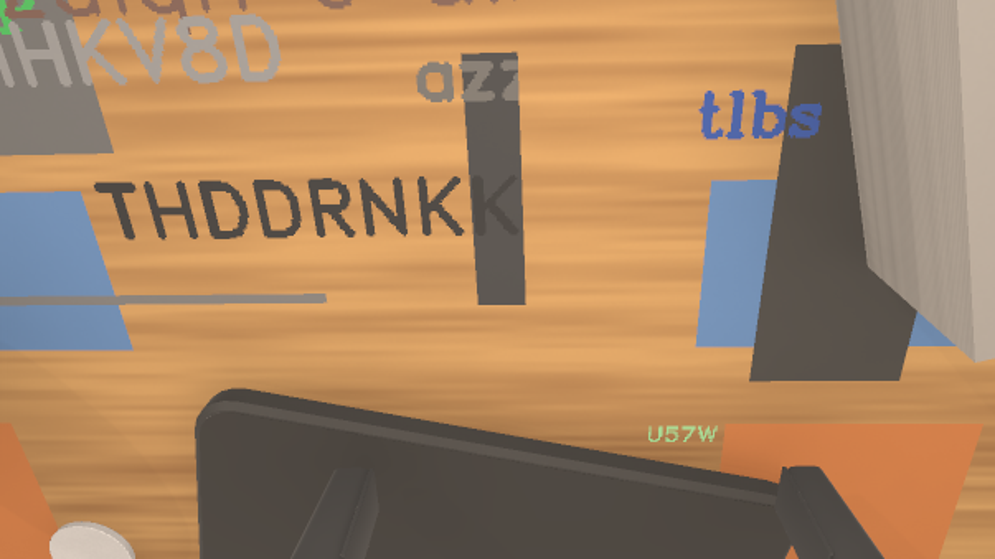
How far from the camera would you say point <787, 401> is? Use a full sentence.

The depth of point <787, 401> is 5.8 in.

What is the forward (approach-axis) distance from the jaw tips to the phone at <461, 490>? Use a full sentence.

The gripper's remaining advance to be level with the phone at <461, 490> is 0.4 in.

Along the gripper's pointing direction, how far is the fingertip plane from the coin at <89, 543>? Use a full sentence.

In the gripper's forward direction, the gap from the tips to the coin at <89, 543> measures 0.8 in.

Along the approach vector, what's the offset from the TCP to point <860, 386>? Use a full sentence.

Moving straight along its axis, the tool tip reaches the level of point <860, 386> after 0.5 in.

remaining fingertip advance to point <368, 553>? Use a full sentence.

In the pointing direction, the distance still to close between the jaws and point <368, 553> is 0.4 in.

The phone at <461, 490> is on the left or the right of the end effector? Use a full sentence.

With respect to the fingers, the phone at <461, 490> is located on the left.

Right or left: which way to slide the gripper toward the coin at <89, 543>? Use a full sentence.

In this image, the coin at <89, 543> sits on the gripper's left.

